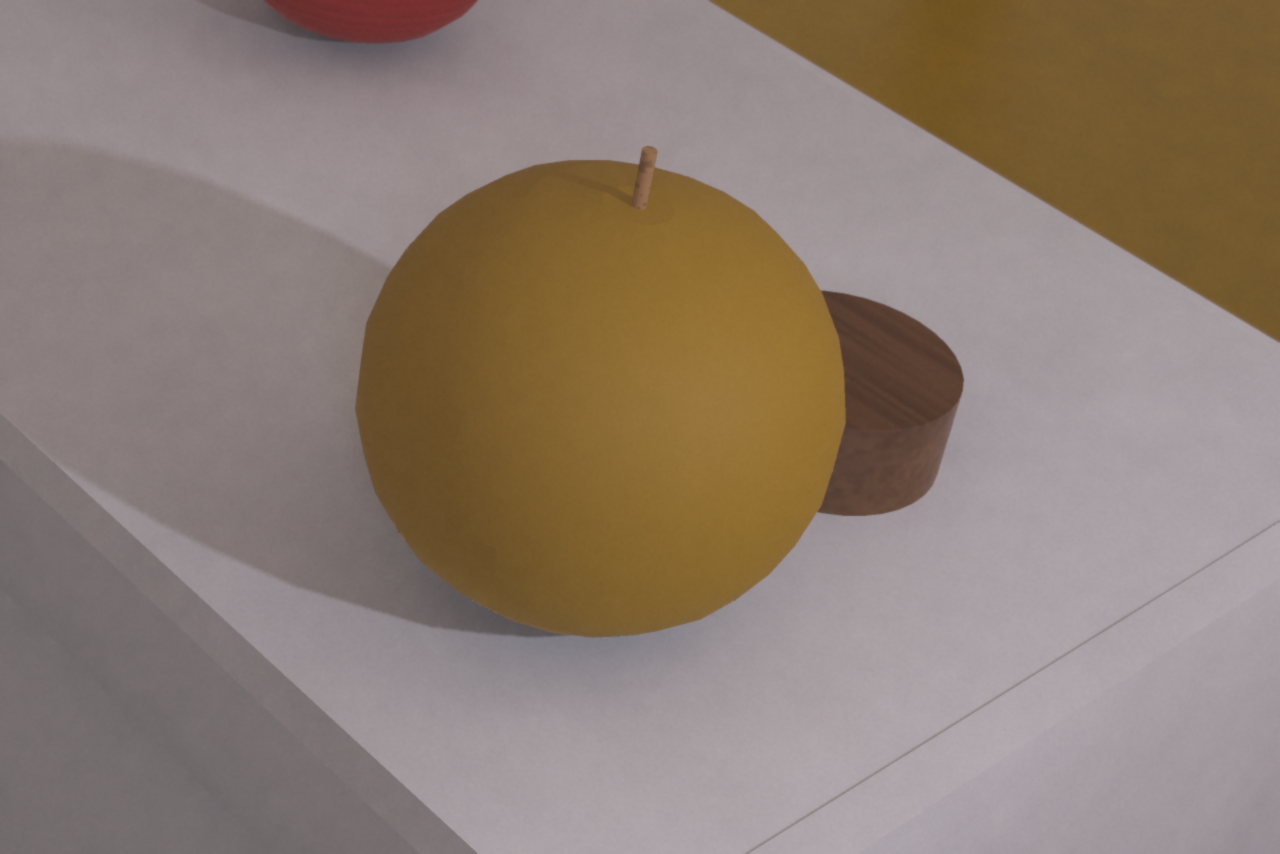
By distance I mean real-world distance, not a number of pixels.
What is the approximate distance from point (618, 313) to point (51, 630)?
30.0cm

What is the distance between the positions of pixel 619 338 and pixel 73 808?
10.54 inches

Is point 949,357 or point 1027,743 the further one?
point 949,357

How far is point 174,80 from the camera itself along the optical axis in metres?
0.546

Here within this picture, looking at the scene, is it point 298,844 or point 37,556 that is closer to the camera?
point 298,844

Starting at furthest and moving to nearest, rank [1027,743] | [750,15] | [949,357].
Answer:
1. [750,15]
2. [949,357]
3. [1027,743]

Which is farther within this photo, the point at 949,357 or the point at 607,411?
the point at 949,357

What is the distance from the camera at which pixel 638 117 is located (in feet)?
1.867

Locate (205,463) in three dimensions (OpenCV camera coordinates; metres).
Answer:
(-0.079, 0.007, 0.435)

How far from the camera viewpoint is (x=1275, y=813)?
1.813 feet

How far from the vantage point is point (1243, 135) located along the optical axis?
111.96 inches

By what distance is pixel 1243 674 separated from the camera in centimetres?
47.8

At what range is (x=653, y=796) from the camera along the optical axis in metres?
0.385

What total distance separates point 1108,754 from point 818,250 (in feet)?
0.464

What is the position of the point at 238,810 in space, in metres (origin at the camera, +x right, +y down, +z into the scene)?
(-0.097, 0.092, 0.578)

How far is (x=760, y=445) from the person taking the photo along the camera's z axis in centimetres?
37.5

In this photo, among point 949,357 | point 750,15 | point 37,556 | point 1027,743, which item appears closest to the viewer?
point 1027,743

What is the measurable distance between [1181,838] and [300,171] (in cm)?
23.7

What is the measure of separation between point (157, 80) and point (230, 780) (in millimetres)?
167

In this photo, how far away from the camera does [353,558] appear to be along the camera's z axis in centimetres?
42.0

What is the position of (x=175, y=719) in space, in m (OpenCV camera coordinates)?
(-0.113, 0.071, 0.586)

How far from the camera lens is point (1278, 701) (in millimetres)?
506

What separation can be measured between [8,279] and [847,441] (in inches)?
6.59
